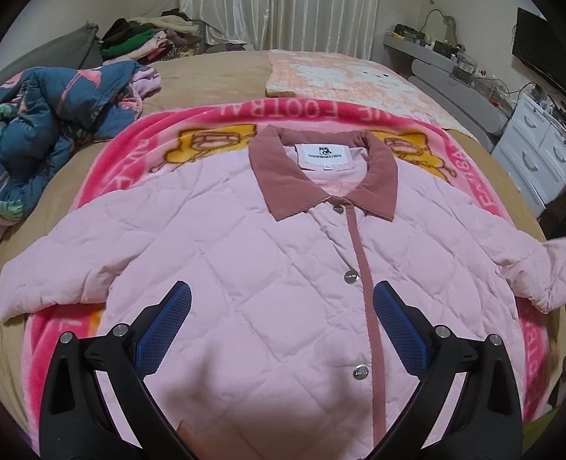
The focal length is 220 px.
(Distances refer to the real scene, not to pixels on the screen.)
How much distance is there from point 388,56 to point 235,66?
2279 mm

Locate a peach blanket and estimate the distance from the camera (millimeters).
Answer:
(339, 76), 743 millimeters

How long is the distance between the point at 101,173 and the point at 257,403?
496 mm

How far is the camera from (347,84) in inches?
26.68

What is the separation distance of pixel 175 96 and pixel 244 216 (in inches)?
26.00

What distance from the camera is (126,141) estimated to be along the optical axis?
39.3 cm

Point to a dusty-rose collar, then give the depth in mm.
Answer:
(287, 186), 287 mm

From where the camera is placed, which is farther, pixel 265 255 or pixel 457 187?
pixel 457 187

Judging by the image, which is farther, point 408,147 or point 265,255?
point 408,147

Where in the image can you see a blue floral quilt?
[46,126]

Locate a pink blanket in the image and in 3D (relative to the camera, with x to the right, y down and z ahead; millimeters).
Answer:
(208, 116), at (-164, -249, 426)

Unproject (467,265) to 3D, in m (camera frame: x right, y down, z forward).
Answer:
(0.246, 0.050, 0.219)

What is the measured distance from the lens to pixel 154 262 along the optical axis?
0.711 ft

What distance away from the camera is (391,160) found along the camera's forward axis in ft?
1.051

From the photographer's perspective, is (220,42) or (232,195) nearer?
(232,195)

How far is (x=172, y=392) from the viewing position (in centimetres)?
14.5

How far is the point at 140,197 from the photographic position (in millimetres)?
269

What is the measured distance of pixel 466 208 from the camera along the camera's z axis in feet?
0.908

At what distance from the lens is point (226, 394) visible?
0.152 m

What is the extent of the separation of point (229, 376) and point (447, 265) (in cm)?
27.5

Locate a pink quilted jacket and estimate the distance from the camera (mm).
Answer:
(245, 253), 238 mm

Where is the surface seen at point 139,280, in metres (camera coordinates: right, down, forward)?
(-0.156, 0.056, 0.202)
